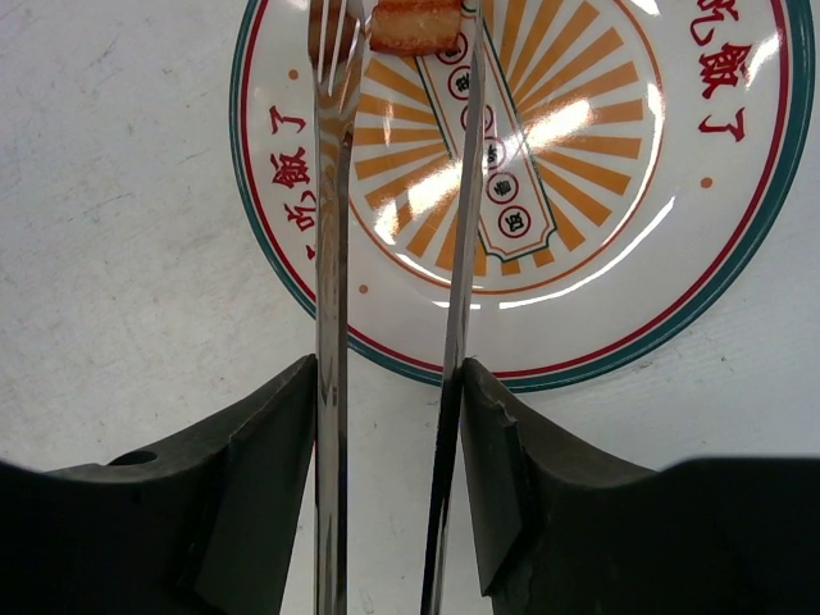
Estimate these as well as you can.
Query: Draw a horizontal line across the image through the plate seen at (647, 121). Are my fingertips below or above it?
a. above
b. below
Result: b
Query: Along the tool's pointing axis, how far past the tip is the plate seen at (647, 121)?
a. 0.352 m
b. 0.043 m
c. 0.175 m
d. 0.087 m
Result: d
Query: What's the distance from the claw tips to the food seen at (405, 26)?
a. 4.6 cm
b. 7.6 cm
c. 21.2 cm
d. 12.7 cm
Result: d
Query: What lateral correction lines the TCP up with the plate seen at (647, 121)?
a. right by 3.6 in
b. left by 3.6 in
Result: a
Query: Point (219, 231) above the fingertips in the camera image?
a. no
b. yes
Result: b
